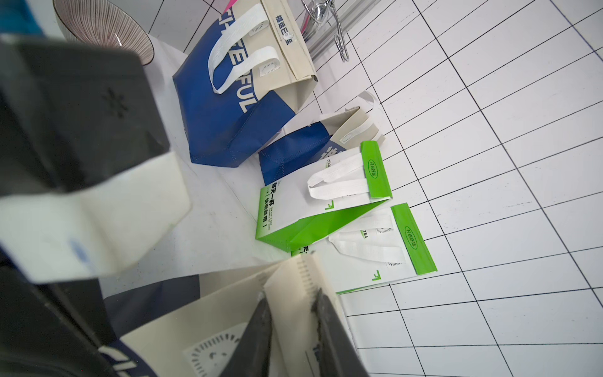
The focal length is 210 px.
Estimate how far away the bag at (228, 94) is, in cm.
33.3
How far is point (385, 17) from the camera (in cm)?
57.6
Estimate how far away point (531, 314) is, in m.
0.39
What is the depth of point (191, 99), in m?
0.37
